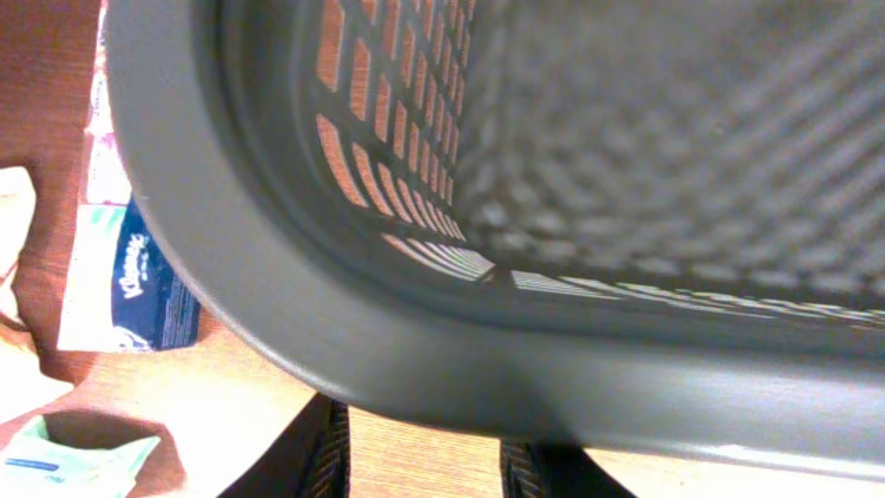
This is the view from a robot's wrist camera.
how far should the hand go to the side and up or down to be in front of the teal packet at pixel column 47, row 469 Left: 11.3in, then down: 8.4in.
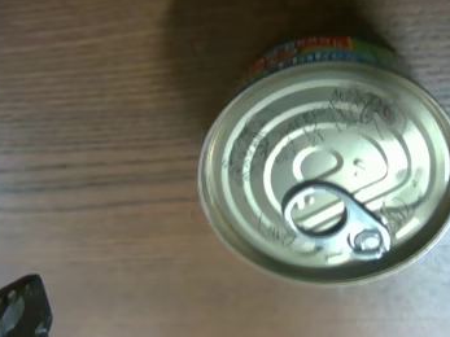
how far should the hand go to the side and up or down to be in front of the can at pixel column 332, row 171 Right: 0.7in, then up: 0.5in.
